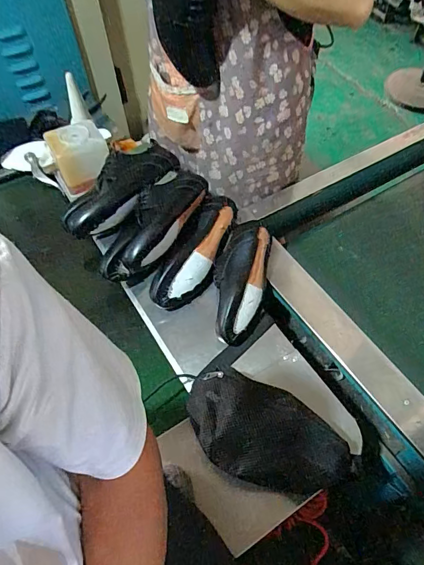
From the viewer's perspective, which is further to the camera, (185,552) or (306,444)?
(306,444)

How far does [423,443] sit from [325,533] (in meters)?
0.34

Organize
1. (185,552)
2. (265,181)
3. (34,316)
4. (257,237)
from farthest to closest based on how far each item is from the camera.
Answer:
(265,181)
(257,237)
(185,552)
(34,316)

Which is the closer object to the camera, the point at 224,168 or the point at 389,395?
the point at 389,395

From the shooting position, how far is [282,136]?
0.90 metres

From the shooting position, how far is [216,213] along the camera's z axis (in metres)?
0.85

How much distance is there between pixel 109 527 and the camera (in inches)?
14.82

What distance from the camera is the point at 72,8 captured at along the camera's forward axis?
3.826ft

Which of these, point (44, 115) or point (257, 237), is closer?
point (257, 237)

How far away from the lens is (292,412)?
0.61 m

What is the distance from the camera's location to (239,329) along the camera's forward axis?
2.412 feet

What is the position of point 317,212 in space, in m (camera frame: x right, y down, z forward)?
(0.287, -0.180, 1.064)

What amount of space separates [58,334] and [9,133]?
3.479ft

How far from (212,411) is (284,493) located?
6.66 inches

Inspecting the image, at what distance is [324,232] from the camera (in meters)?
0.91

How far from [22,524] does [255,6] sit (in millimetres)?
792

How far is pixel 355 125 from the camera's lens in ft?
8.14

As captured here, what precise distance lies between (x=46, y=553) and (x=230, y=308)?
0.49 m

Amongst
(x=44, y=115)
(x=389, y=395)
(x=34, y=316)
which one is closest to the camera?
(x=34, y=316)

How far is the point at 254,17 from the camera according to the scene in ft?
2.41

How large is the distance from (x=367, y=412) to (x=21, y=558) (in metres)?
0.69

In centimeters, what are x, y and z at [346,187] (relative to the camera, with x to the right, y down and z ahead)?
(35.4, -24.2, 103.5)

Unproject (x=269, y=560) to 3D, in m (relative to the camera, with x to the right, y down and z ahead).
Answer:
(0.126, 0.608, 0.807)
